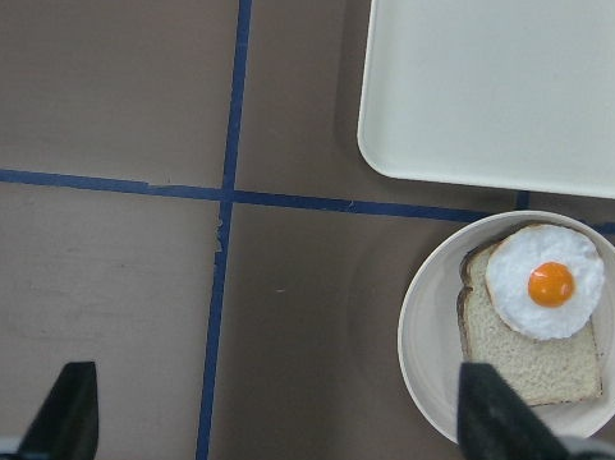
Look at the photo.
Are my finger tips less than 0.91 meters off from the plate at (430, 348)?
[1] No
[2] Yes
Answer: [2] Yes
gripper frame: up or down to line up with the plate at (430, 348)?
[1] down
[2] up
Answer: [1] down
